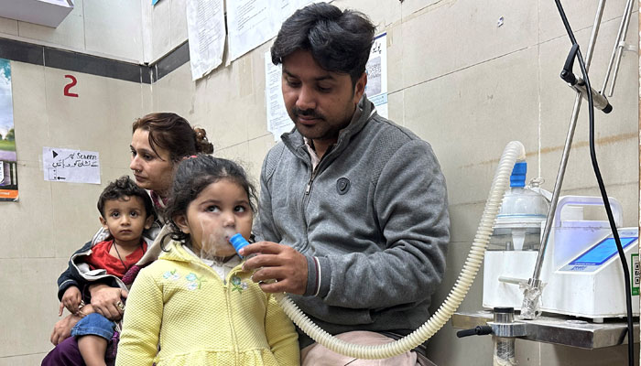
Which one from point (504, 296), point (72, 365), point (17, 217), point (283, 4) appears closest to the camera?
point (504, 296)

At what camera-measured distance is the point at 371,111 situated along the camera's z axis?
1.32 meters

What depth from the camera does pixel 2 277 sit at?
2602 mm

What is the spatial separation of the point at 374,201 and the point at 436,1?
62 cm

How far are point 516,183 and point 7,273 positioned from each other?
2.45 metres

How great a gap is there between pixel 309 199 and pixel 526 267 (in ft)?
1.65

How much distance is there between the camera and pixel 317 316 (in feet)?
4.00

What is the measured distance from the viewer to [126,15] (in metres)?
3.11

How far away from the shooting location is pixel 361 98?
1332 mm

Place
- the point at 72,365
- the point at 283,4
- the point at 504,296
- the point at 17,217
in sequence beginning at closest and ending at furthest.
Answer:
the point at 504,296 < the point at 72,365 < the point at 283,4 < the point at 17,217

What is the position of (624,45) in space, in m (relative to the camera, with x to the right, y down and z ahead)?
(0.56, -0.25, 1.01)

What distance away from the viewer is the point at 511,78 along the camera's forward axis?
1.28 m

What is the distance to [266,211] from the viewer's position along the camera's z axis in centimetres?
146

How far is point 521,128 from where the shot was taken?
126cm

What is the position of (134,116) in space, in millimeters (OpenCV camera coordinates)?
(-1055, -376, 3086)

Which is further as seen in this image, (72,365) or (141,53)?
(141,53)

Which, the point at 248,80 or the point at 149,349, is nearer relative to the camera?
the point at 149,349

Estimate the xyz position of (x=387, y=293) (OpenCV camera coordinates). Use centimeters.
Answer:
(14, 22, 111)

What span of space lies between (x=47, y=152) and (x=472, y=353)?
7.66 ft

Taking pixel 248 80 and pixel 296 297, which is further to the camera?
pixel 248 80

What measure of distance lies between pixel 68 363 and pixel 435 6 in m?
1.41

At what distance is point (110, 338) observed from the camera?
1538 mm

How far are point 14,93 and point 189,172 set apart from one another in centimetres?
194
